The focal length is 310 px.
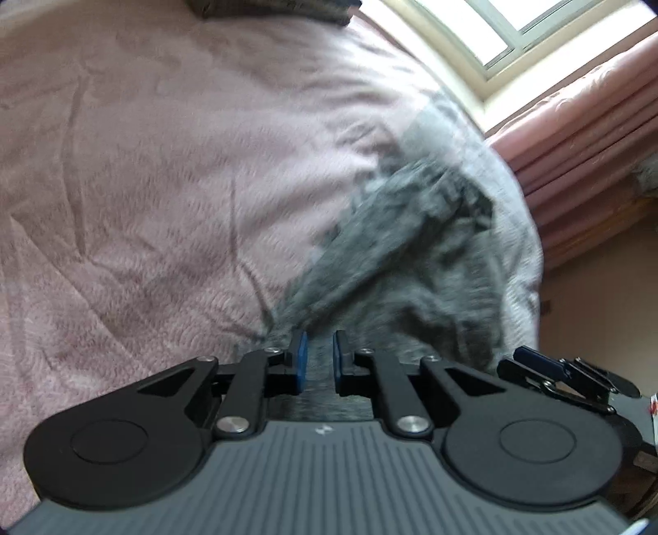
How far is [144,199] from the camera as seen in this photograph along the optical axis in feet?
0.535

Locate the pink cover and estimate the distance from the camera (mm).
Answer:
[165,185], 174 mm

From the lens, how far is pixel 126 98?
180 millimetres

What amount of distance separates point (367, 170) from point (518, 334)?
0.245 m

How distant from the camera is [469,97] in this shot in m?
1.197

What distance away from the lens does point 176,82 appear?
214 mm

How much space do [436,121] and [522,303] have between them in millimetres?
308

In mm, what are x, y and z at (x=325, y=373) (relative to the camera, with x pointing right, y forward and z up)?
(2, 171, -68)

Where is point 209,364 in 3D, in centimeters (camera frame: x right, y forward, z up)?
(-3.5, 8.6, -3.3)

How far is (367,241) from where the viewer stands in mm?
225

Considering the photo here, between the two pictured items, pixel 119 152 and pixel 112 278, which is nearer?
pixel 112 278

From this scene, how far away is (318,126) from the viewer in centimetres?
28.4

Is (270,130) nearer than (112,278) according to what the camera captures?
No

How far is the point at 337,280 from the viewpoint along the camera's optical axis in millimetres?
201

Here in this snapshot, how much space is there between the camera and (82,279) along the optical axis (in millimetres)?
123

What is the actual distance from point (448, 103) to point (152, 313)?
629 millimetres

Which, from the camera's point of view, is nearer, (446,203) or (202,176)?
(202,176)
